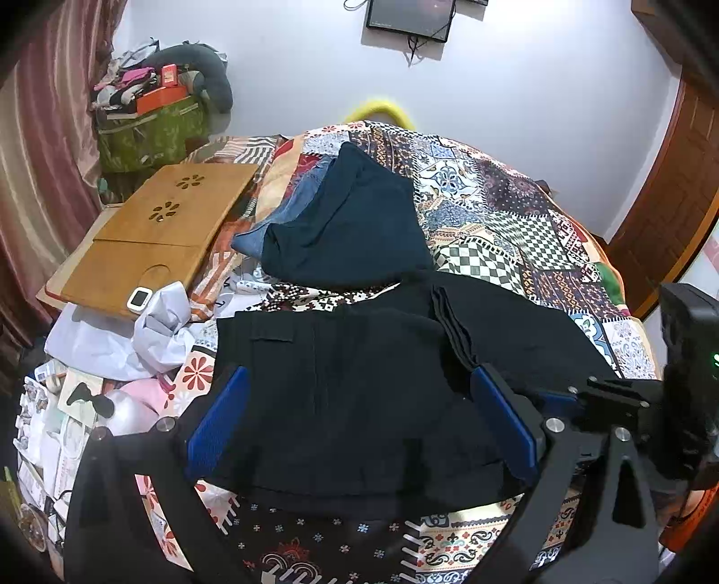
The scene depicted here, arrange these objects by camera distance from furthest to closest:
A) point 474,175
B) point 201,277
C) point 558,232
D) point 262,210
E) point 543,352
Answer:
point 474,175, point 558,232, point 262,210, point 201,277, point 543,352

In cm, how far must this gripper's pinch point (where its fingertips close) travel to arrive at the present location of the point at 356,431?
9.0

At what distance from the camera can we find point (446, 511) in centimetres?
13.6

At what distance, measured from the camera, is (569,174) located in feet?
4.571

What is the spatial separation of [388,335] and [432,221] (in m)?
0.345

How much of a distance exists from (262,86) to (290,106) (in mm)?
210

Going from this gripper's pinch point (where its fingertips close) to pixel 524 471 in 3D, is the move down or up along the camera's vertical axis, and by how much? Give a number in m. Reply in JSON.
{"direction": "down", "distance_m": 0.018}

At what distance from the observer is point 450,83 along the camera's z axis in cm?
110.4

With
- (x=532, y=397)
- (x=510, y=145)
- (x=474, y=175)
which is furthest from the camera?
(x=510, y=145)

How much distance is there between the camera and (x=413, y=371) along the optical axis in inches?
8.64

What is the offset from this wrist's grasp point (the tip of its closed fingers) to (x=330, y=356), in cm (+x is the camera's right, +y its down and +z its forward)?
(-2.6, 2.5, 11.0)

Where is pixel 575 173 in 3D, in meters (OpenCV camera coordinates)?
(1.517, -0.821, 1.375)

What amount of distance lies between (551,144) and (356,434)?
6.322 feet

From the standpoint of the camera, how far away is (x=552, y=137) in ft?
4.021

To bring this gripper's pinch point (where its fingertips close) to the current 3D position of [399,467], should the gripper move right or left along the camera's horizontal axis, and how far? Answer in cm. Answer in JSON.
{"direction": "right", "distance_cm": 2.7}

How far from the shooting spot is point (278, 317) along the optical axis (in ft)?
0.919

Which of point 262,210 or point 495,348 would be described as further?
point 262,210

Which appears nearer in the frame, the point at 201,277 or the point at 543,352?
the point at 543,352

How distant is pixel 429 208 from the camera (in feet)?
1.838

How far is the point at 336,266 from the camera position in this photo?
0.395 metres

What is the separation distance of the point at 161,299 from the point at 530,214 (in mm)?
813

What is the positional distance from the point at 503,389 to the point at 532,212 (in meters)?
0.706

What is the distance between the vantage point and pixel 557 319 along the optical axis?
10.93 inches

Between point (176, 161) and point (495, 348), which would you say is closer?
point (495, 348)

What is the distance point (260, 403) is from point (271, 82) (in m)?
1.557

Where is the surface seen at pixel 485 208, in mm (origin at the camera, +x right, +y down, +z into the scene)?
(316, -208, 631)

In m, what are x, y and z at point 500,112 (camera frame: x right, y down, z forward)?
(0.794, -1.012, 1.182)
